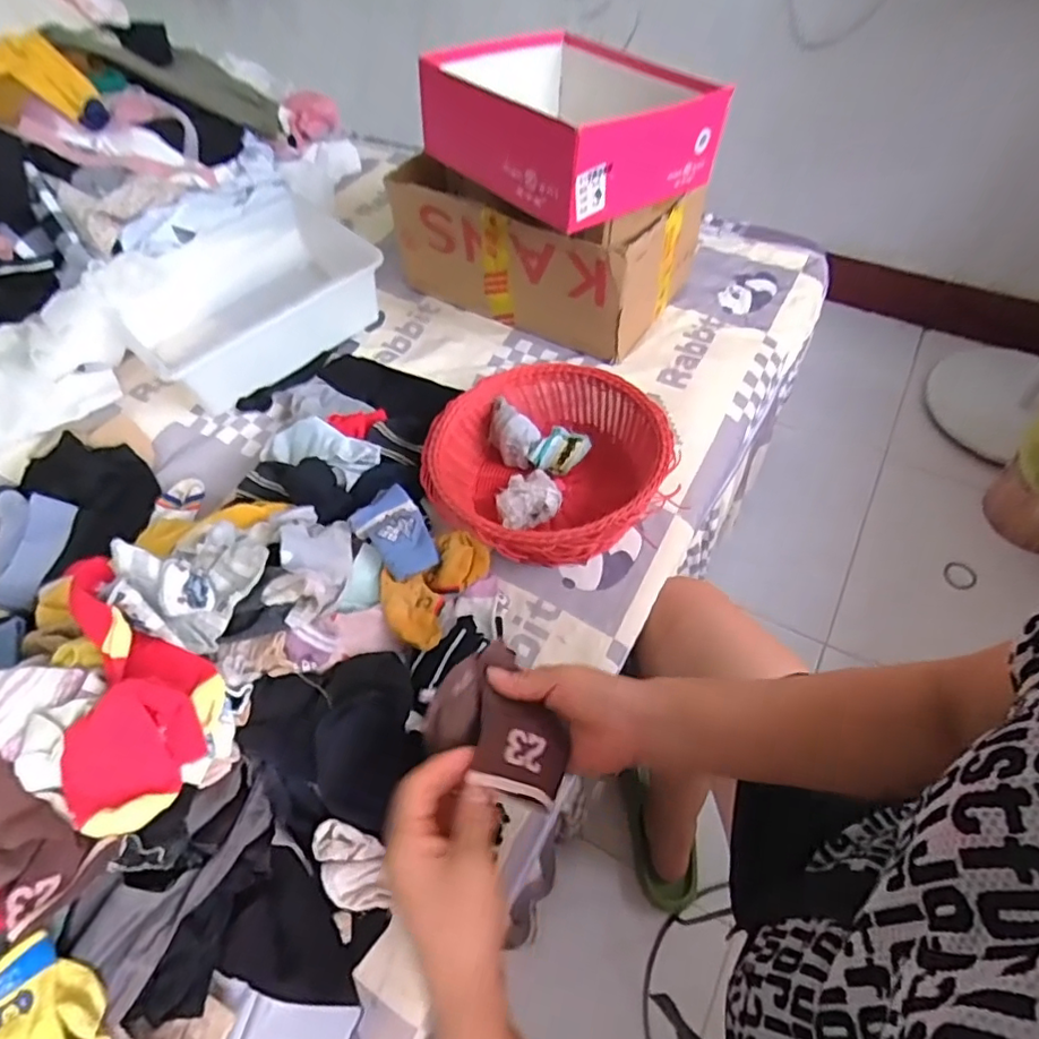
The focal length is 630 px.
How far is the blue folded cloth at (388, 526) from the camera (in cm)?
67.6
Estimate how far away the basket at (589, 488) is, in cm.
78.4
